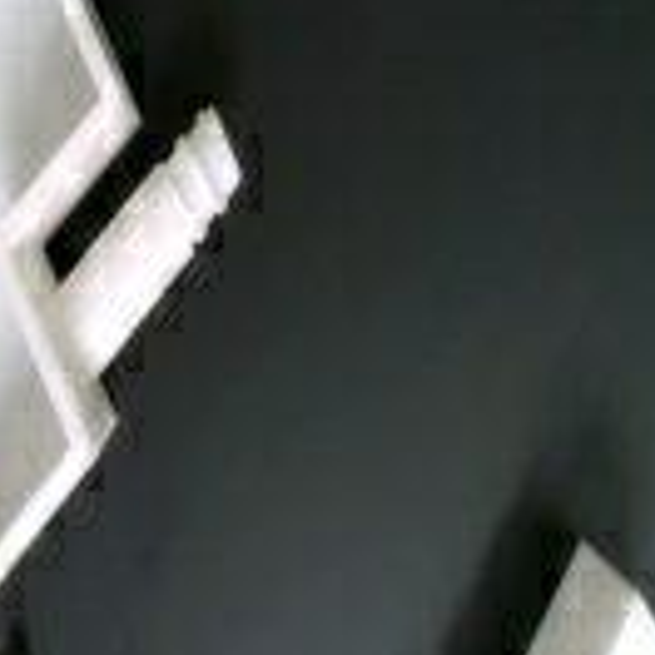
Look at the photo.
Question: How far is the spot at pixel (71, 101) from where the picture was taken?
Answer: Estimated at 0.188 m.

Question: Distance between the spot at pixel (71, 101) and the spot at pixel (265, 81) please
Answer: 0.047 m or so.

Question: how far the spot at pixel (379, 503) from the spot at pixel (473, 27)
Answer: Looks like 0.075 m.

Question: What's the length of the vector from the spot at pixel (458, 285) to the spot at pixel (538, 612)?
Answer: That's roughly 0.055 m.

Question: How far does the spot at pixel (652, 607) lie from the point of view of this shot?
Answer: It's about 0.219 m away.

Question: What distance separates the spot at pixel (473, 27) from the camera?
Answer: The camera is 0.205 m from the spot at pixel (473, 27).

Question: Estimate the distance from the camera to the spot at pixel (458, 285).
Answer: 0.208 m.

